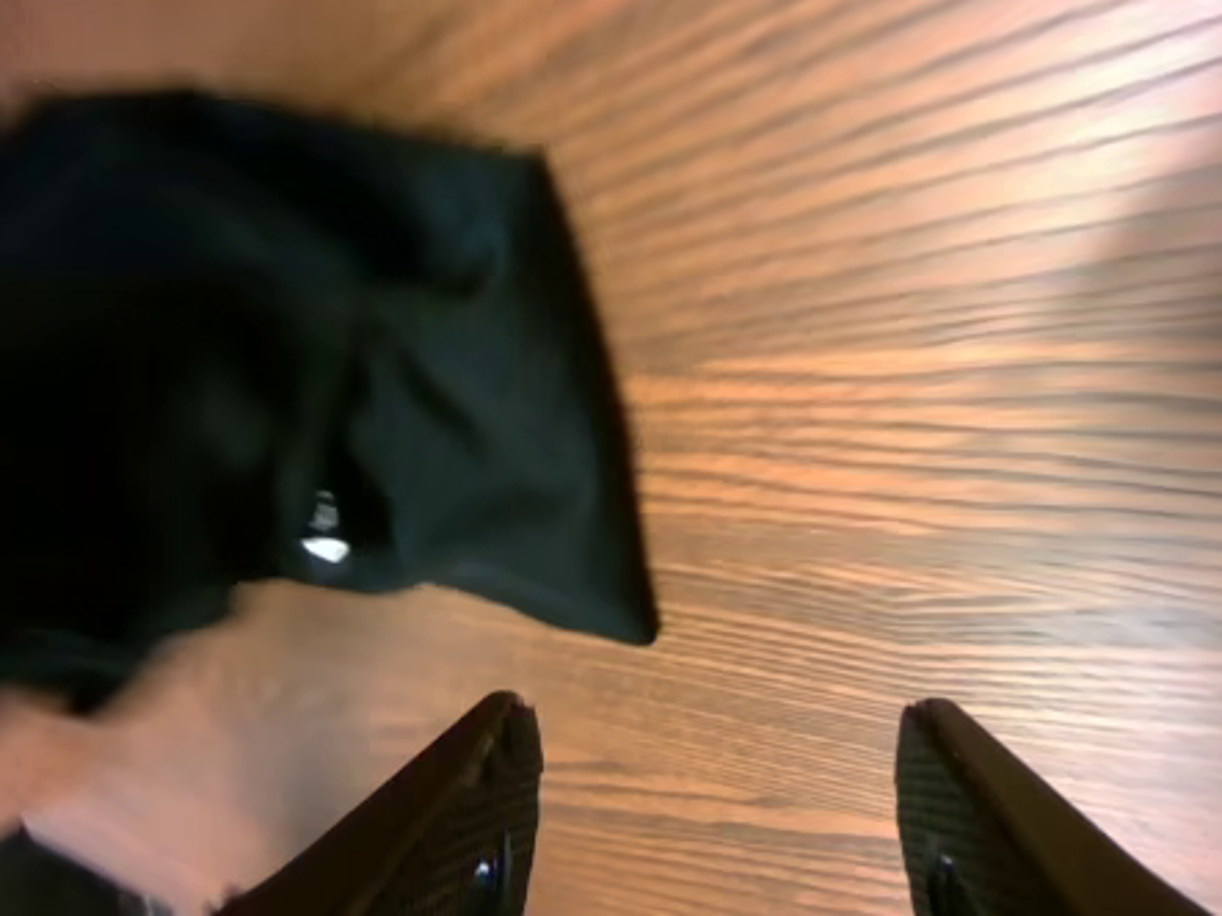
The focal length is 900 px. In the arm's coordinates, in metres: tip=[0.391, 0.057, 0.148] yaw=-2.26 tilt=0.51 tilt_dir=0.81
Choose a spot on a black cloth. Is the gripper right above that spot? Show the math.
Black cloth: at (222, 346)
Spot straight below the gripper: (1028, 344)
Error right in the picture ≈ -0.272 m
Error up in the picture ≈ -0.033 m
Picture right, in the arm's axes = (cos(yaw), sin(yaw)) = (cos(-2.26), sin(-2.26)) = (-0.636, -0.772)
Picture up, in the arm's axes = (-sin(yaw), cos(yaw)) = (0.772, -0.636)
Move = error right × picture right + error up × picture up = -0.272 × (-0.636, -0.772) + (-0.033) × (0.772, -0.636) = (0.148, 0.231) m
Target = tip + move = (0.391, 0.057) + (0.148, 0.231) = (0.539, 0.288) m
Distance to move = √(0.148² + 0.231²) = 0.274 m
Lined up (within 0.02 m)? 0.274 ≥ 0.02, so no
